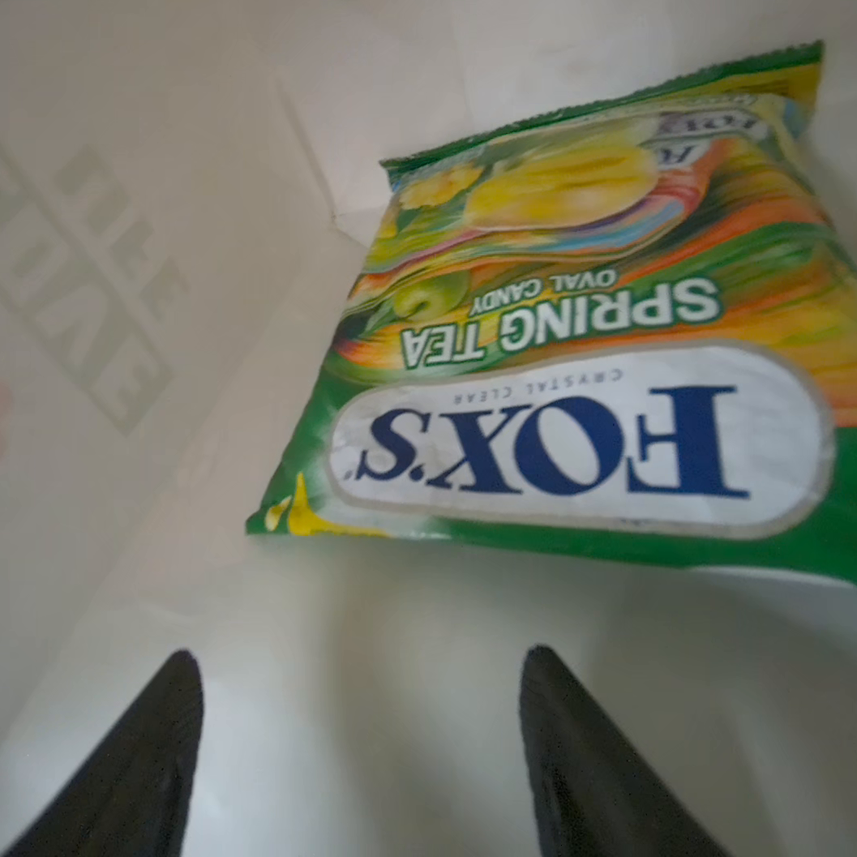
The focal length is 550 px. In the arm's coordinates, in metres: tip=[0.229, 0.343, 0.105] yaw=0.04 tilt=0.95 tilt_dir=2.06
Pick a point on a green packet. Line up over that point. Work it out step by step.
Green packet: pixel (613, 375)
Going straight down, the gripper lands at: (439, 655)
Offset right in the picture: about 0.045 m
Offset up in the picture: about 0.054 m
Picture right, in the arm's axes = (cos(yaw), sin(yaw)) = (cos(0.04), sin(0.04)) = (0.999, 0.040)
Picture up, in the arm's axes = (-sin(yaw), cos(yaw)) = (-0.040, 0.999)
Move = offset right * picture right + offset up * picture up = 0.045 * (0.999, 0.040) + 0.054 * (-0.040, 0.999) = (0.043, 0.056) m
New position = tip + move = (0.229, 0.343) + (0.043, 0.056) = (0.272, 0.399) m
Length of the move = sqrt(0.043^2 + 0.056^2) = 0.071 m
Lined up before the move (within 0.02 m)? 0.071 >= 0.02, so no
